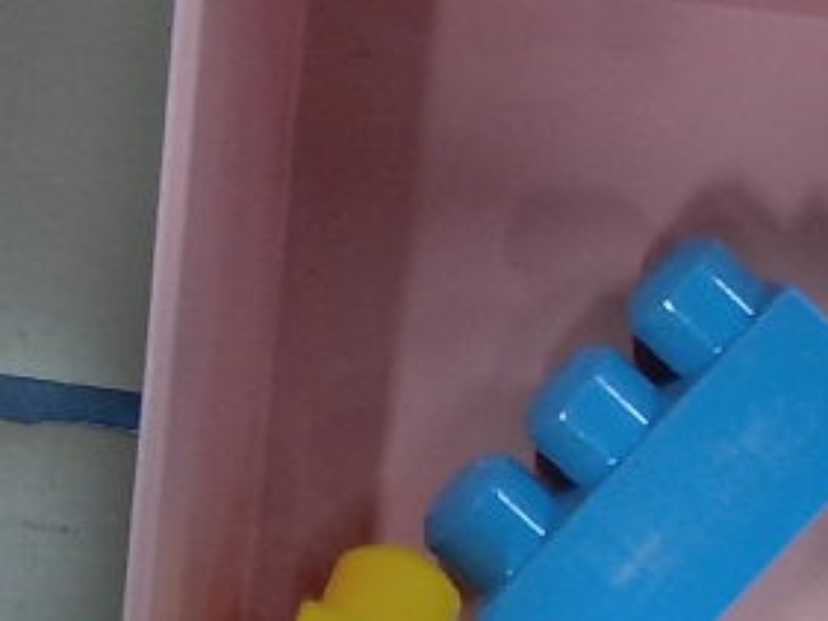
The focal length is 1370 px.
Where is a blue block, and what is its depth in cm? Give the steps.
Pixel: (699, 469)
Endpoints: (555, 378), (759, 570)
Size in pixels = √((759 − 555)² + (570 − 378)²) = 280 px
Real size ≈ 5.8 cm
Depth = focal length × real size ÷ size in pixels = 1370 × 5.8 ÷ 280 = 28.4 cm
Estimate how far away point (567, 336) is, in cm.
30.9
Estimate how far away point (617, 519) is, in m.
0.280
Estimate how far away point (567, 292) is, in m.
0.308
